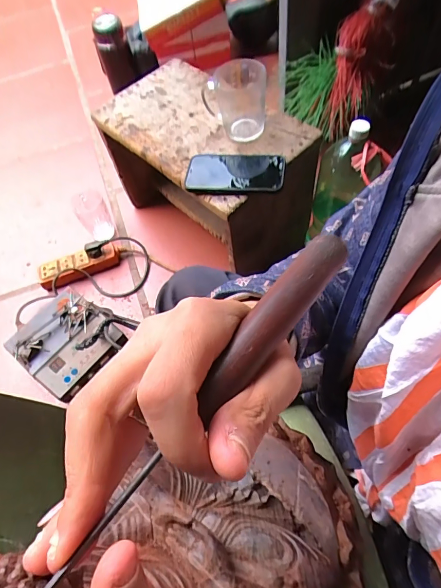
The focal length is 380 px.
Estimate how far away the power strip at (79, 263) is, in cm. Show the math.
Edges: (39, 280), (118, 251)
True size ≈ 20.1 cm
Size in pixels = √((118 - 39)² + (280 - 251)²) = 84 px
Depth = focal length × true size / size in pixels = 380 × 20.1 / 84 = 90.9 cm
